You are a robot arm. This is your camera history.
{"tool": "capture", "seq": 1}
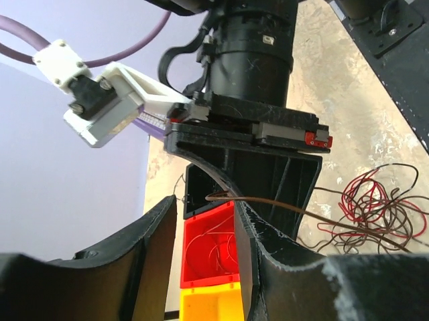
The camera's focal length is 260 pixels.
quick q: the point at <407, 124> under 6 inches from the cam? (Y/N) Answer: N
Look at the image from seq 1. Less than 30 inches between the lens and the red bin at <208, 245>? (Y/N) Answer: Y
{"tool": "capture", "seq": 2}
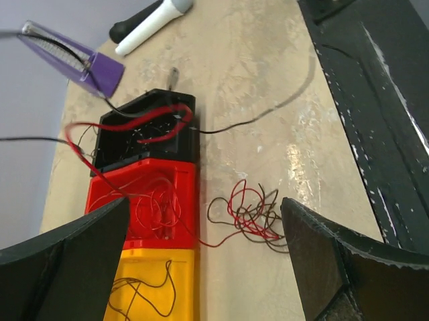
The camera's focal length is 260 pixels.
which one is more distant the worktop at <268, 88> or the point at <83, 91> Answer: point at <83, 91>
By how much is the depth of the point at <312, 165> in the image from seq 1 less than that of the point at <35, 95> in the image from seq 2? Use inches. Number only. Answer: 23.2
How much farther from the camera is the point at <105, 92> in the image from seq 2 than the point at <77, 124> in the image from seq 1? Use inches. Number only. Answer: 19.2
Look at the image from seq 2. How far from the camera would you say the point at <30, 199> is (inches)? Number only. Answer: 26.3
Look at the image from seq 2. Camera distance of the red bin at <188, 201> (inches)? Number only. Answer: 14.2
